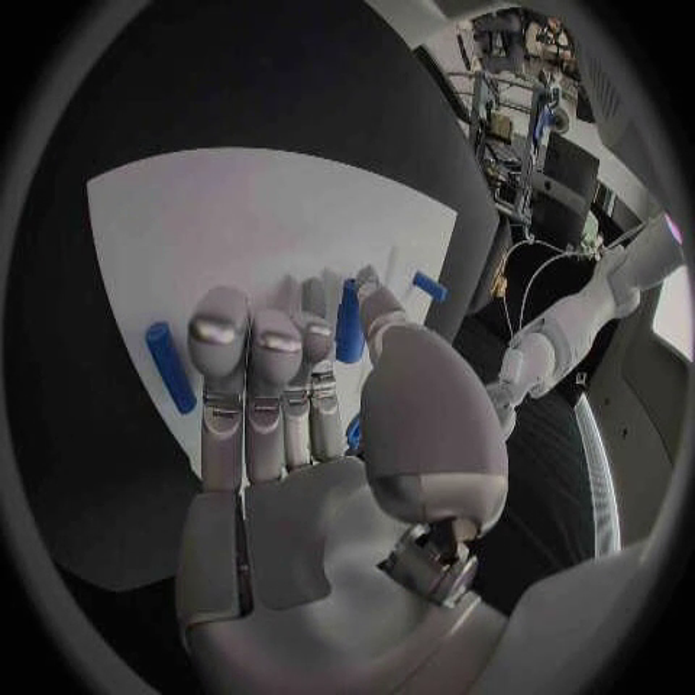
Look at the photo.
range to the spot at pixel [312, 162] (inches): 4.3
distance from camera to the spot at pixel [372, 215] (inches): 6.3
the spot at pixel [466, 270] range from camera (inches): 16.8
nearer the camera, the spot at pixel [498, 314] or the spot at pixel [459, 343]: spot at pixel [459, 343]
